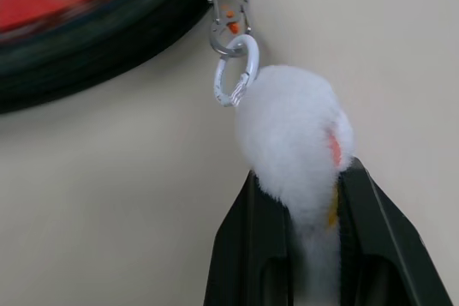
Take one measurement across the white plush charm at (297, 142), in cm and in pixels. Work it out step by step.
Actual span ≈ 4.9 cm
Opposite edges: (271, 66), (339, 263)
Span in pixels = sqrt((339 - 271)^2 + (263 - 66)^2) = 208 px
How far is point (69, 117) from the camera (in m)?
0.128
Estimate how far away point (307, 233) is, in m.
0.068
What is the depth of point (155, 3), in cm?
13.7
